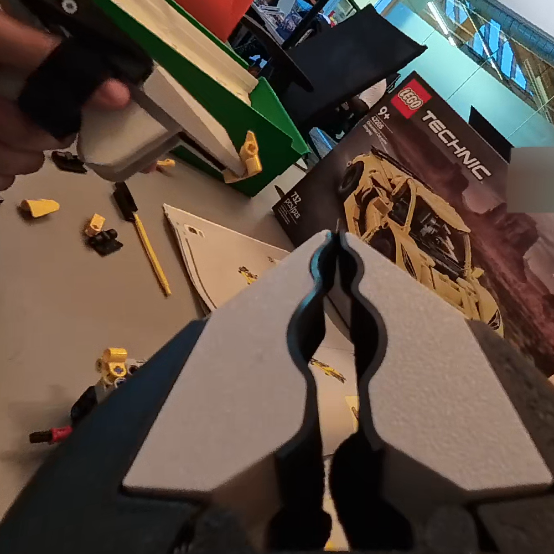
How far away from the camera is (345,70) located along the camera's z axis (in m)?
1.330

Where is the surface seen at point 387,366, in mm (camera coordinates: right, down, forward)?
(21, 17, 82)

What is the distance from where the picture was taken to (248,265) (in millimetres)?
476

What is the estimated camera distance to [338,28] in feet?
4.989

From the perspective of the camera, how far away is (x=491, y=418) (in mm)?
69

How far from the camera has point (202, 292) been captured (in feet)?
1.237

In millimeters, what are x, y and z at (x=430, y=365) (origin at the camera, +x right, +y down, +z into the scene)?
(30, 17, 81)

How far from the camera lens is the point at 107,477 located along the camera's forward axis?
0.069 m

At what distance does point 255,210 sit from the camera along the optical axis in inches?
23.76

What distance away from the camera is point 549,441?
6.4cm

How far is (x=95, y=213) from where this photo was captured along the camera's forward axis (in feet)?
1.218

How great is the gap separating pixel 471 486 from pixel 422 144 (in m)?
0.520

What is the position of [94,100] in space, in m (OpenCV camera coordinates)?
(-0.081, -0.082, 0.223)
